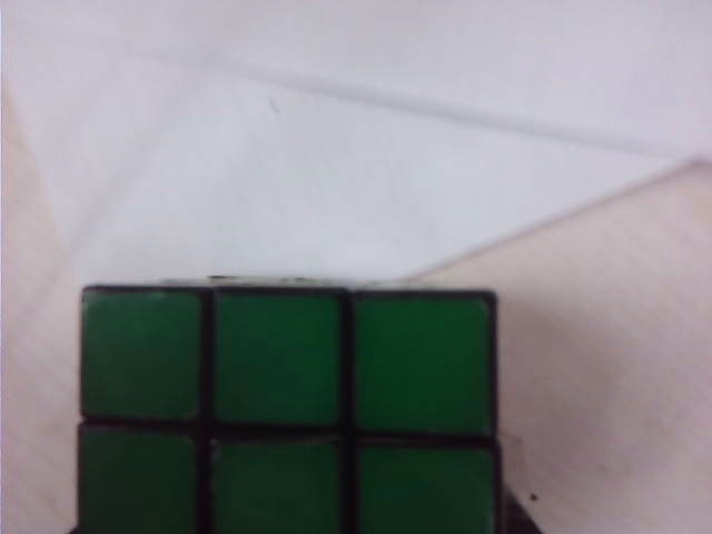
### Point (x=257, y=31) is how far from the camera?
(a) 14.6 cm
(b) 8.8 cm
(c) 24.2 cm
a

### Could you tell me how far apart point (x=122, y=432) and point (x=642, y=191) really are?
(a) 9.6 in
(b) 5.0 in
b

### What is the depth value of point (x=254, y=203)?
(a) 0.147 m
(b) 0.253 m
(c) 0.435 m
a

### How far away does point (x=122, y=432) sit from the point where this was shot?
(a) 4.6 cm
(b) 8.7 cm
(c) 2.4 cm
b

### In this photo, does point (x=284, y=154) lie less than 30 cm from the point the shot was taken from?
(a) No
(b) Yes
b

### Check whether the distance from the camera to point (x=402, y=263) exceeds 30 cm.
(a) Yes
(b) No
b

